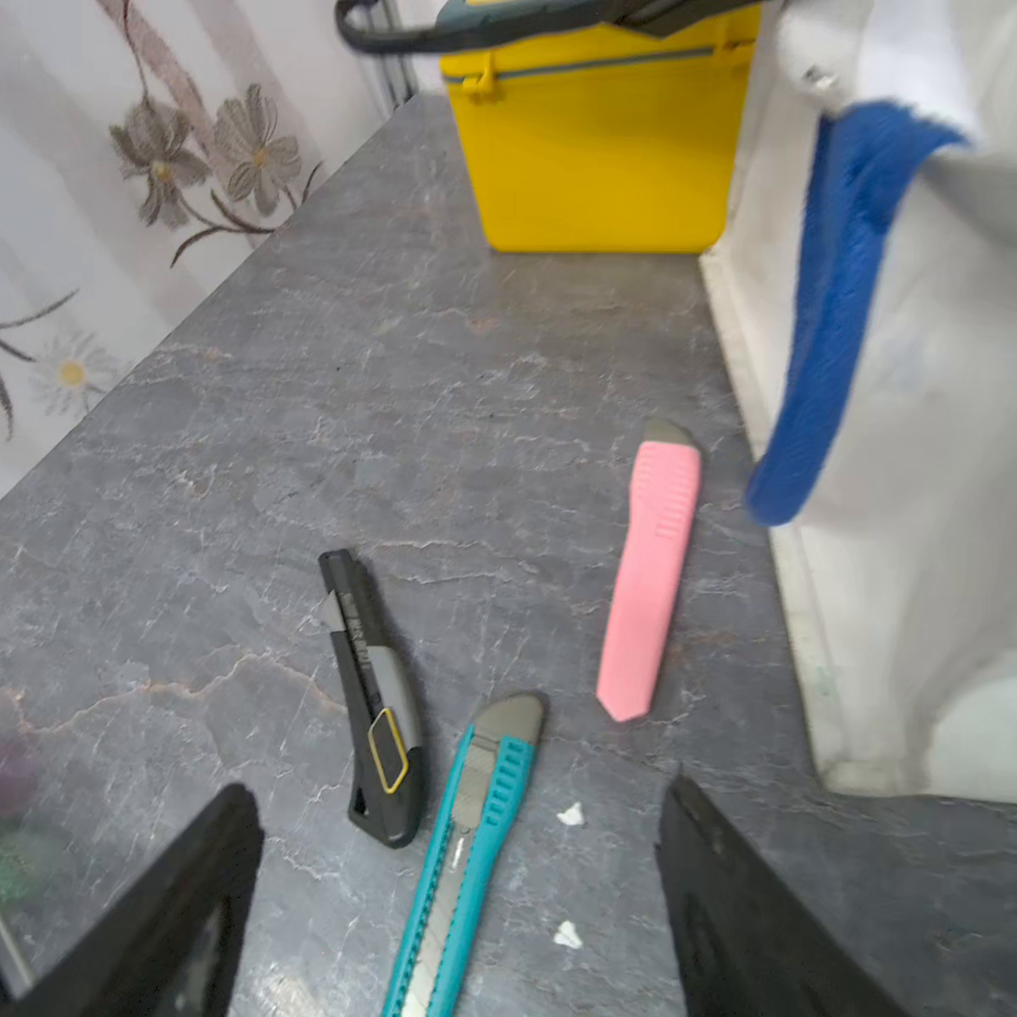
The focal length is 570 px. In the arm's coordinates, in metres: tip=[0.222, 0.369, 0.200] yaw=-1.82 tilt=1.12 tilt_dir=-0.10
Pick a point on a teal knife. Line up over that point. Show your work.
Teal knife: pixel (488, 778)
Spot straight below the gripper: (577, 896)
Gap right in the picture ≈ -0.032 m
Gap up in the picture ≈ 0.040 m
Picture right, in the arm's axes = (cos(yaw), sin(yaw)) = (cos(-1.82), sin(-1.82)) = (-0.247, -0.969)
Picture up, in the arm's axes = (-sin(yaw), cos(yaw)) = (0.969, -0.247)
Move = gap right × picture right + gap up × picture up = -0.032 × (-0.247, -0.969) + 0.040 × (0.969, -0.247) = (0.047, 0.021) m
Target = tip + move = (0.222, 0.369) + (0.047, 0.021) = (0.269, 0.390) m
Distance to move = √(0.047² + 0.021²) = 0.051 m
Lined up already (within 0.02 m)? 0.051 ≥ 0.02, so no
